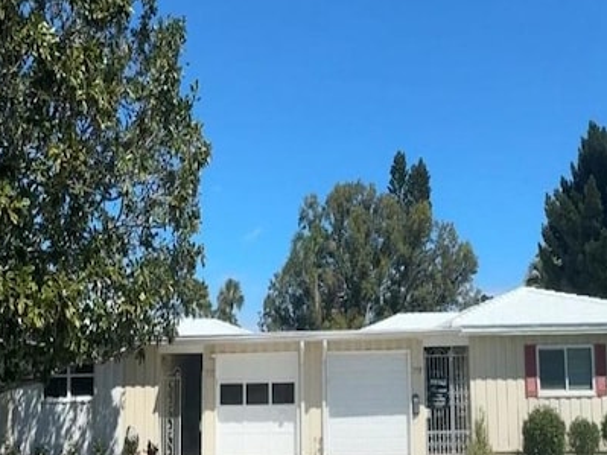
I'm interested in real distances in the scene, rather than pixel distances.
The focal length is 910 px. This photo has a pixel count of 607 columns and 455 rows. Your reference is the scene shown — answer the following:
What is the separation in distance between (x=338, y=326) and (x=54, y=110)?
1373 inches

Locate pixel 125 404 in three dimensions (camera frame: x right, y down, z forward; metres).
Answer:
(-3.88, 3.84, 19.79)

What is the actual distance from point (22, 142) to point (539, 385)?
12537 mm

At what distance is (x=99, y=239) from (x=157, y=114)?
2.20 metres

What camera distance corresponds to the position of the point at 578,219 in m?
35.1

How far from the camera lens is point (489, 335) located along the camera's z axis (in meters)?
19.3

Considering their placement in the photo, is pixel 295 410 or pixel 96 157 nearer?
pixel 96 157

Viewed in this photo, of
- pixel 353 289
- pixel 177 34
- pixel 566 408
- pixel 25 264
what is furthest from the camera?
pixel 353 289

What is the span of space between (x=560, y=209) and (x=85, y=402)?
2257 cm

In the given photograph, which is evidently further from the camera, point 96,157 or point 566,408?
point 566,408

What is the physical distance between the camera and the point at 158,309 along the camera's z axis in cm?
1441

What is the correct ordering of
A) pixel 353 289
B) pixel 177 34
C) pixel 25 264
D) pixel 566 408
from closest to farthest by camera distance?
pixel 25 264 → pixel 177 34 → pixel 566 408 → pixel 353 289

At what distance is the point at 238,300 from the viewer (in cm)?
5783

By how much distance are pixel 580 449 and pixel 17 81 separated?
44.1 feet

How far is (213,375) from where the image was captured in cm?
2005

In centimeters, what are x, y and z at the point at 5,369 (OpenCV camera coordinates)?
(-415, 197, 1253)

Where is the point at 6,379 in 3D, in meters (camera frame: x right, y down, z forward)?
(-4.33, 2.23, 13.18)

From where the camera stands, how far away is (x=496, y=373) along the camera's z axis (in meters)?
19.4

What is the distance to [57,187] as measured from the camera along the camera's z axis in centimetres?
1112

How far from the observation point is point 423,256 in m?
49.3

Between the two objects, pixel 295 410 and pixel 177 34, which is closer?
pixel 177 34

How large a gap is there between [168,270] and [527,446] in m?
9.15

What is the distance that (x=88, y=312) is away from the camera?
11.3 meters
